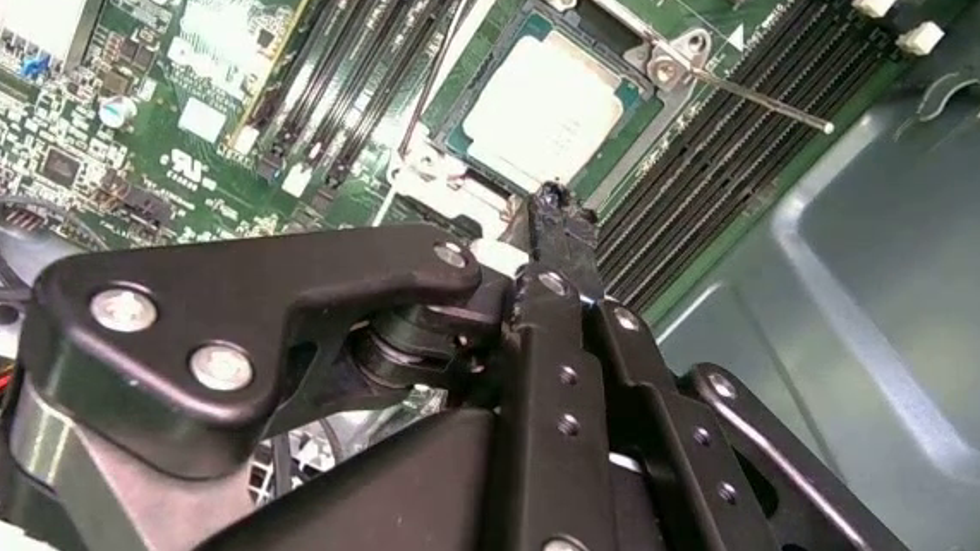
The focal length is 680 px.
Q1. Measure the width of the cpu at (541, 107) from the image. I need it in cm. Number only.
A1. 4.3

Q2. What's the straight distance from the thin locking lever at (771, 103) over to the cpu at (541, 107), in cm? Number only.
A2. 7.7

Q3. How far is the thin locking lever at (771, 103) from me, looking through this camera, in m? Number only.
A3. 0.226

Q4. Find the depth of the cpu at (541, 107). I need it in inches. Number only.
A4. 8.7

